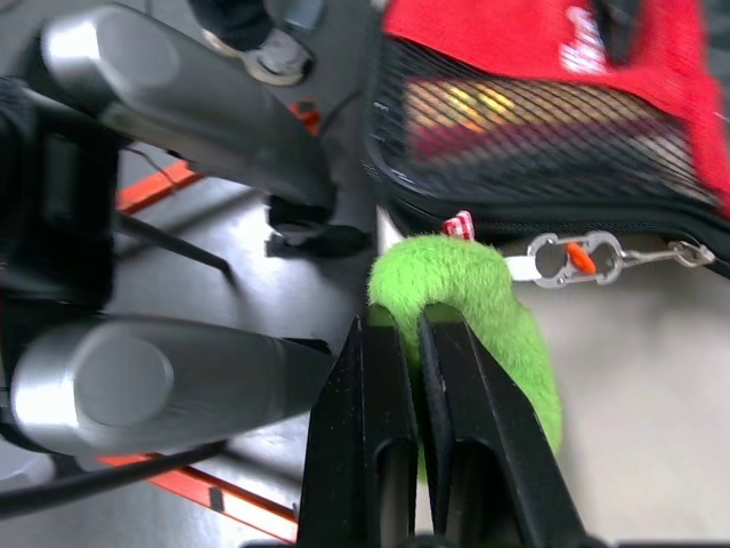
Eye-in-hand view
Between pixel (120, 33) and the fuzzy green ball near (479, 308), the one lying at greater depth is pixel (120, 33).
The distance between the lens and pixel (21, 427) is 0.270 meters.
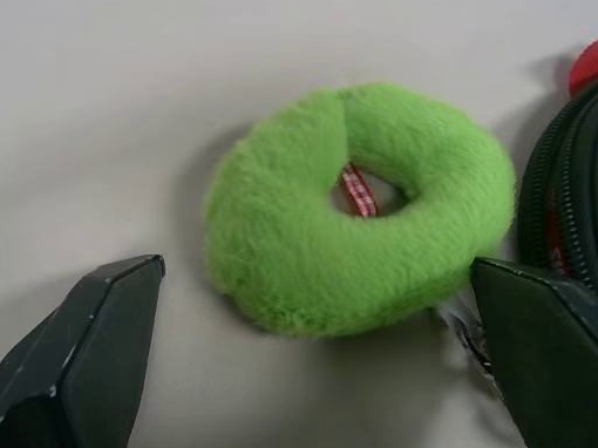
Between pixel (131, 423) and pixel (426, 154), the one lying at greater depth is pixel (426, 154).
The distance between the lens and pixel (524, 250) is 0.114 meters.
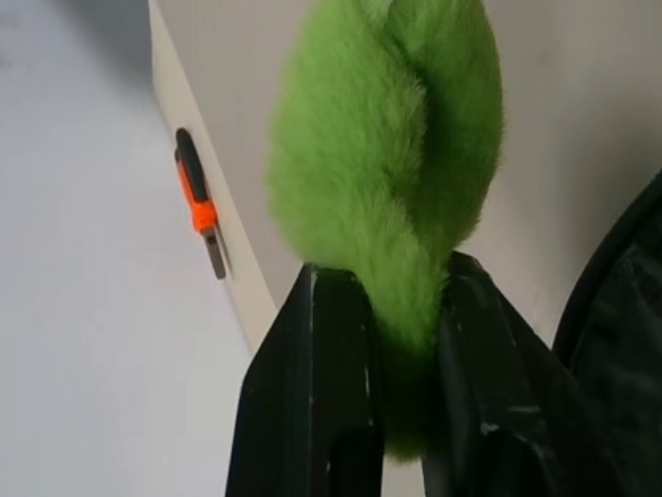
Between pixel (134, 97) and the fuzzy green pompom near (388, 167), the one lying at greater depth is pixel (134, 97).
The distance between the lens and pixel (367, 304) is 0.076 meters.
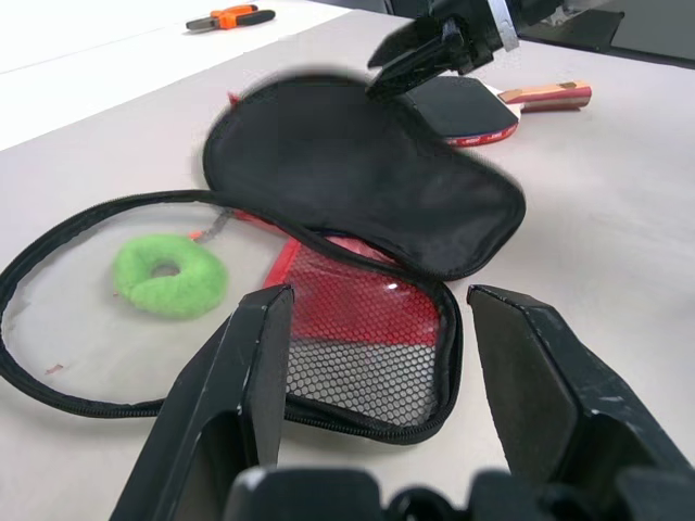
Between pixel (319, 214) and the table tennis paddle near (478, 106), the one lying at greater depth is the table tennis paddle near (478, 106).
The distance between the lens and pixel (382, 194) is 0.329 meters.
